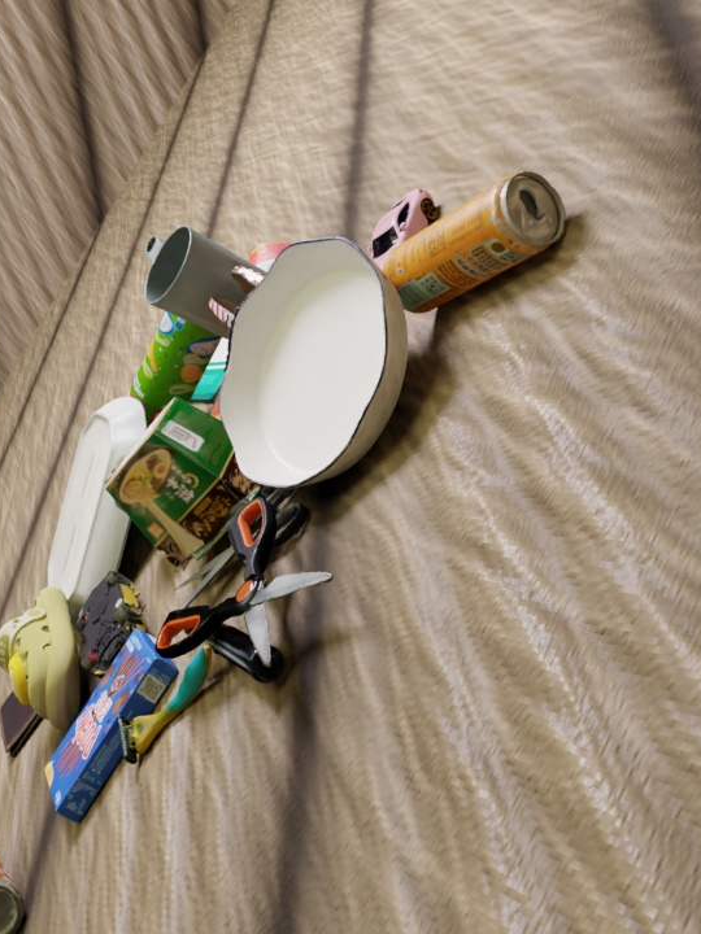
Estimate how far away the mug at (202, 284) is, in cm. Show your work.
Edges: (149, 241), (246, 297)
True size ≈ 11.3 cm
Size in pixels = √((246 - 149)² + (297 - 241)²) = 112 px
Focal length ≈ 1190 px
Depth = focal length · true size / size in pixels = 1190 · 11.3 / 112 = 120.1 cm
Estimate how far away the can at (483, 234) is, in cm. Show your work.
Edges: (396, 289), (558, 195)
True size ≈ 13.9 cm
Size in pixels = √((558 - 396)² + (289 - 195)²) = 187 px
Depth = focal length · true size / size in pixels = 1190 · 13.9 / 187 = 88.5 cm
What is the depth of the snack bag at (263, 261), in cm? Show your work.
Edges: (278, 242), (210, 414)
True size ≈ 18.9 cm
Size in pixels = √((278 - 210)² + (414 - 242)²) = 185 px
Depth = focal length · true size / size in pixels = 1190 · 18.9 / 185 = 121.6 cm
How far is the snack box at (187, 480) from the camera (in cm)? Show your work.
Edges: (221, 422), (141, 534)
True size ≈ 12.2 cm
Size in pixels = √((221 - 141)² + (534 - 422)²) = 138 px
Depth = focal length · true size / size in pixels = 1190 · 12.2 / 138 = 105.2 cm
